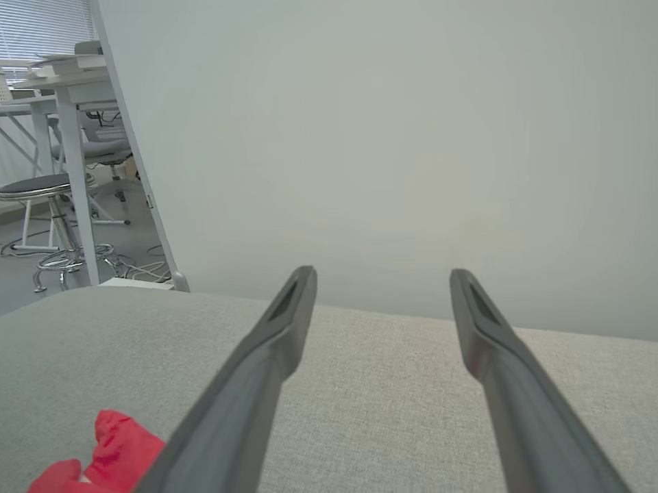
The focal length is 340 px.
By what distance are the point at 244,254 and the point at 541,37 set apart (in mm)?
712

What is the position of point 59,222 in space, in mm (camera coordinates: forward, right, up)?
(1537, -1141, 104)

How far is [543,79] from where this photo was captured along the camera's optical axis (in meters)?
0.436

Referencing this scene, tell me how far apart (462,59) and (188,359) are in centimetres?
55.2

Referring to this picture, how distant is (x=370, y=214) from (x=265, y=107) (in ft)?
0.928

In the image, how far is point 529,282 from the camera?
55.8 centimetres

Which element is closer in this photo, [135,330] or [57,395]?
[57,395]

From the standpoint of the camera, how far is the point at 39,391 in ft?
1.298

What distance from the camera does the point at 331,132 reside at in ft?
2.004

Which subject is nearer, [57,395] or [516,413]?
[516,413]

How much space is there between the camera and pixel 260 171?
71.3cm

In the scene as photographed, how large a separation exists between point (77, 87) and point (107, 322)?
0.950 metres

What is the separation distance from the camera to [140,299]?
58.8cm

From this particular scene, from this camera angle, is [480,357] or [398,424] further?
[398,424]

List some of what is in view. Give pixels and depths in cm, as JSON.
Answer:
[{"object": "garment", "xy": [105, 455], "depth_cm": 27.6}, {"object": "stool", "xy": [53, 205], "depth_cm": 150.9}]

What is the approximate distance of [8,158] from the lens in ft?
8.285

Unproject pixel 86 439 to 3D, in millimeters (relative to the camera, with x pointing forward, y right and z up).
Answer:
(326, -222, -178)

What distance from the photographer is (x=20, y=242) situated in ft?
8.261
